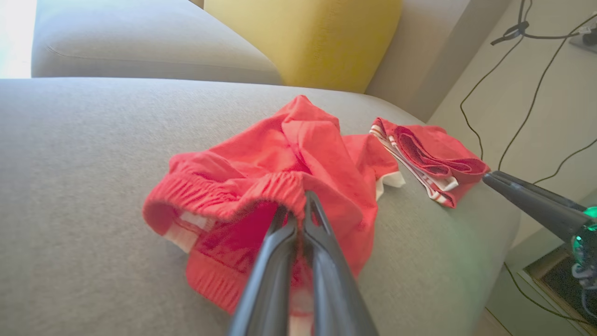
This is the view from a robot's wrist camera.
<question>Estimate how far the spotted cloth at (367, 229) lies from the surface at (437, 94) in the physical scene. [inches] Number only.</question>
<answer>Not visible</answer>
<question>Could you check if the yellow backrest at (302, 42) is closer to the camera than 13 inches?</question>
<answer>No</answer>
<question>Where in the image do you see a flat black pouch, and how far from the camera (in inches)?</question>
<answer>Flat black pouch not found</answer>
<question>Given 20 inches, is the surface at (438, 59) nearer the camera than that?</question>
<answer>No</answer>
